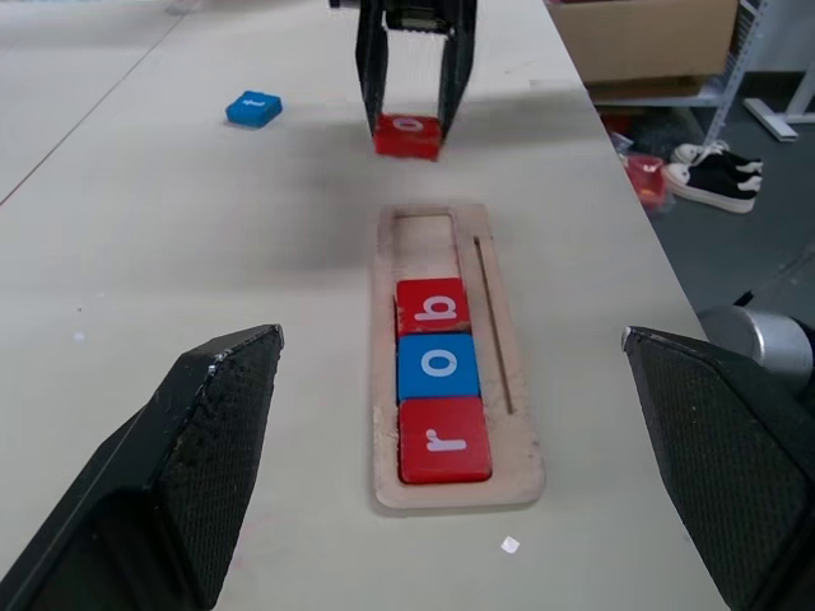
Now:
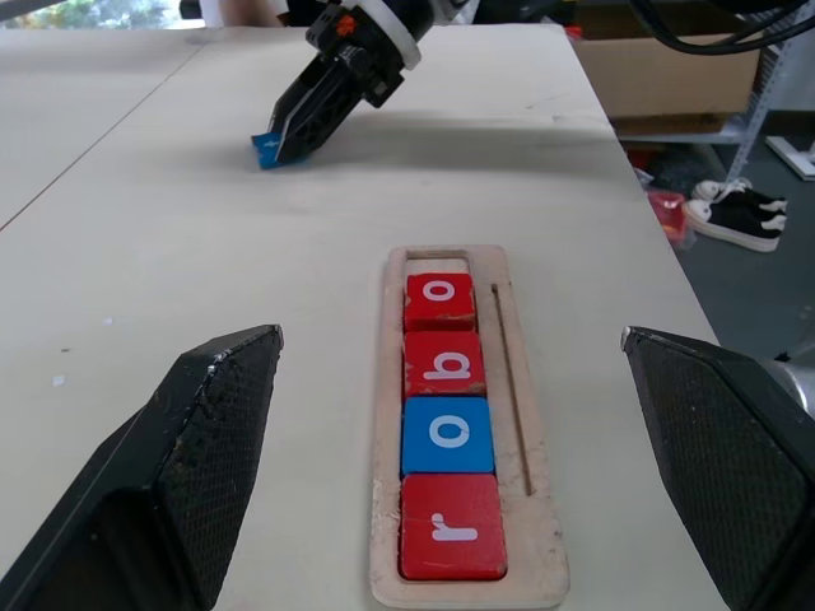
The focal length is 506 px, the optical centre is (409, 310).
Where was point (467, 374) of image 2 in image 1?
[454, 315]
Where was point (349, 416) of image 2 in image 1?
[349, 355]
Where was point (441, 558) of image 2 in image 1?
[435, 464]
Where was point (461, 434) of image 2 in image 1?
[450, 365]
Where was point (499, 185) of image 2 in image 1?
[479, 146]
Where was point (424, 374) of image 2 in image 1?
[415, 316]
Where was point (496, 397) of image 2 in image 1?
[479, 333]
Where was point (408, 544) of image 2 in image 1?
[406, 455]
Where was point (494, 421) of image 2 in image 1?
[479, 354]
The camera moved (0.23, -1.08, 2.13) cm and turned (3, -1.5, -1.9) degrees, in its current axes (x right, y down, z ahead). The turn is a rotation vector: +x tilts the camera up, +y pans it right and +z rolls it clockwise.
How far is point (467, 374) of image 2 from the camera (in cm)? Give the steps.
Match in image 1: (454, 315)
Lens distortion: small
Without the rotation = (454, 315) rotated by (-3, 1.5, 1.9) degrees = (467, 343)
Disparity in y = 343 - 374 = -31 px
Pixels from centre = 343 - 310 = 33 px
Depth = (focal length * move down - pixels from centre * move ahead) / disparity = (506 * (-1.08) - 33 * 2.13) / (-31) = (-546.48 - 70.29) / (-31) = -616.77 / (-31) = 19.9 cm
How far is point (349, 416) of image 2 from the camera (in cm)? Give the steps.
Match in image 1: (349, 355)
Lens distortion: small
Without the rotation = (349, 355) rotated by (-3, 1.5, 1.9) degrees = (360, 380)
Disparity in y = 380 - 416 = -36 px
Pixels from centre = 380 - 310 = 70 px
Depth = (focal length * move down - pixels from centre * move ahead) / disparity = (506 * (-1.08) - 70 * 2.13) / (-36) = (-546.48 - 149.1) / (-36) = -695.58 / (-36) = 19.3 cm
